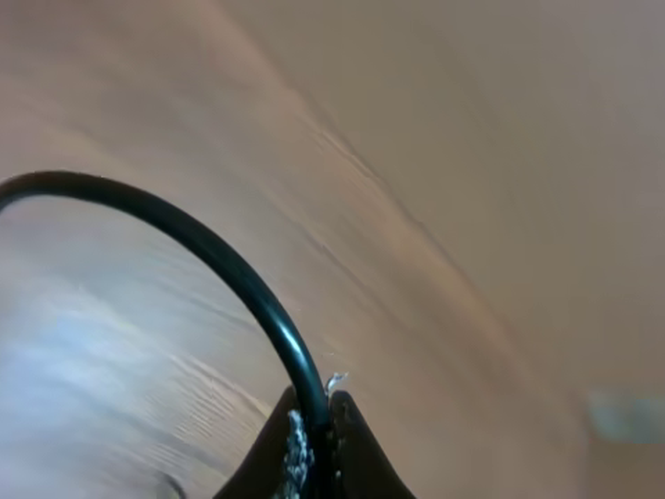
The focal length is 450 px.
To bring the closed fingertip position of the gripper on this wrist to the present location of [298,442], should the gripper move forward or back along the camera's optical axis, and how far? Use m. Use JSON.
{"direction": "back", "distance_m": 0.028}

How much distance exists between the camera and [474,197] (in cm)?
67.5

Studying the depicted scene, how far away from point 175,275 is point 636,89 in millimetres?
515

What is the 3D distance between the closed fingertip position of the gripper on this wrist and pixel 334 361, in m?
0.50

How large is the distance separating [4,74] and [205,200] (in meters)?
0.21

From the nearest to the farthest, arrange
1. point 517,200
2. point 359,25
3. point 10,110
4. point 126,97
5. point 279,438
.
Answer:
point 279,438, point 10,110, point 126,97, point 359,25, point 517,200

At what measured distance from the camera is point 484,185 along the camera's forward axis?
648 millimetres

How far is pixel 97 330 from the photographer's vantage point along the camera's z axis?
401 millimetres

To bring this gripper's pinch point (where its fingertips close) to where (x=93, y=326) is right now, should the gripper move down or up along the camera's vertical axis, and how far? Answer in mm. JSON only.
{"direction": "down", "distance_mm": 35}

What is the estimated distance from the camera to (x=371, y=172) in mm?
696

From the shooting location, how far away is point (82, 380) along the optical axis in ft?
1.27

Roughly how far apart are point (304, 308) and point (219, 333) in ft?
0.40

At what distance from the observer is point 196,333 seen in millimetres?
465

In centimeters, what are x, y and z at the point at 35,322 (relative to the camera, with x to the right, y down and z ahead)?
(-24.9, 6.1, 36.9)

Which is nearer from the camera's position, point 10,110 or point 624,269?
point 10,110

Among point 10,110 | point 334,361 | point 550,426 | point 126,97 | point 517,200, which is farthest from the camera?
point 550,426

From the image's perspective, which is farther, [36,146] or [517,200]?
[517,200]

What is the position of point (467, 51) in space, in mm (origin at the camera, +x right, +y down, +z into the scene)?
(149, -219, 499)

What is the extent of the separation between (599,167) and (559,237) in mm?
151

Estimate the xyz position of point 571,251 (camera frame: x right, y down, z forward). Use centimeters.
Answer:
(36.8, 0.3, 69.8)

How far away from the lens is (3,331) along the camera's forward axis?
1.160 ft

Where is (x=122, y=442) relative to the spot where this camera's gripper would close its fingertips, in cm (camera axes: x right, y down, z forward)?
(-18.7, 14.1, 30.5)

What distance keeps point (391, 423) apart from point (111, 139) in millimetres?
507

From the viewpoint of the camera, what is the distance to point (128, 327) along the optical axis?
0.42 m

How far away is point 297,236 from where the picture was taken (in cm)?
57.7

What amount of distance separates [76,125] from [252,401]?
0.33 meters

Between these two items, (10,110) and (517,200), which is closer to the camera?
(10,110)
